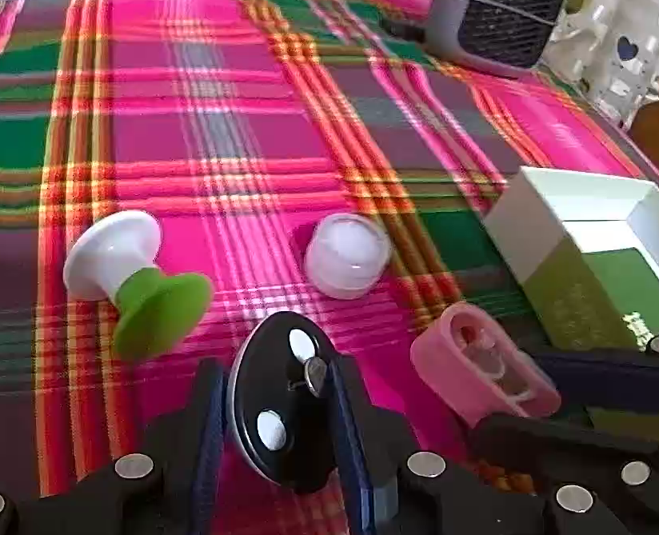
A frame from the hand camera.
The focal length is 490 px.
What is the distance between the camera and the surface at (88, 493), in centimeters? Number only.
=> 6.7
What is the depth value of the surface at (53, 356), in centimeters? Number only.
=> 12.6
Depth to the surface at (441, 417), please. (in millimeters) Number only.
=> 156
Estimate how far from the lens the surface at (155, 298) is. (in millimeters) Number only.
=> 117
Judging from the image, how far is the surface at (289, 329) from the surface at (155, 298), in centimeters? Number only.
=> 3.5
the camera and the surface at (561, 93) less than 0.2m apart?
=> nope
